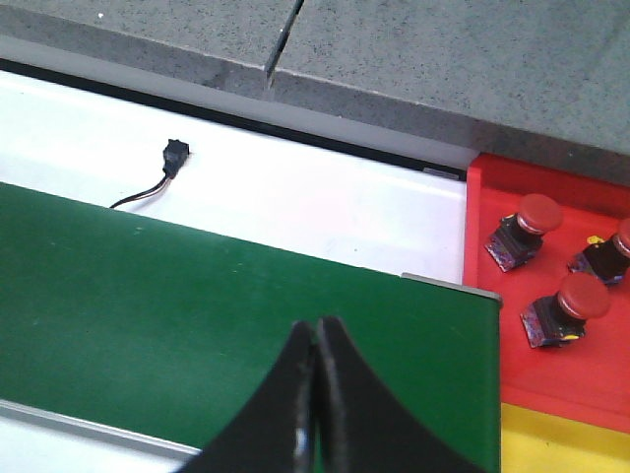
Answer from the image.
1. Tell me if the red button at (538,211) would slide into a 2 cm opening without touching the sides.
Nope.
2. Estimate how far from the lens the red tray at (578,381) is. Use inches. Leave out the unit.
16.0
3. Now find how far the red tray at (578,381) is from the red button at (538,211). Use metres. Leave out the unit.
0.146
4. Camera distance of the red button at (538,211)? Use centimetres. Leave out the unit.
40.8
